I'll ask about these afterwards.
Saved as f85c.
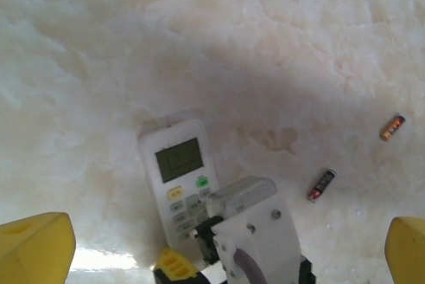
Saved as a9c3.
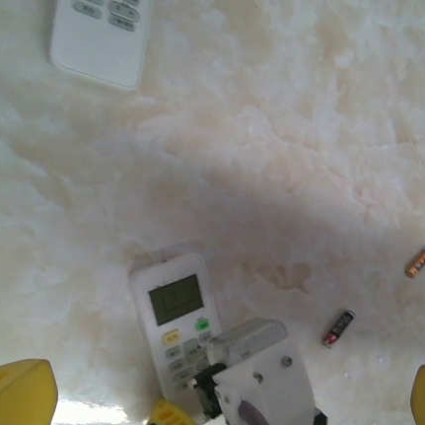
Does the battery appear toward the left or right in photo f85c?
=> right
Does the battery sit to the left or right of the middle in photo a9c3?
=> right
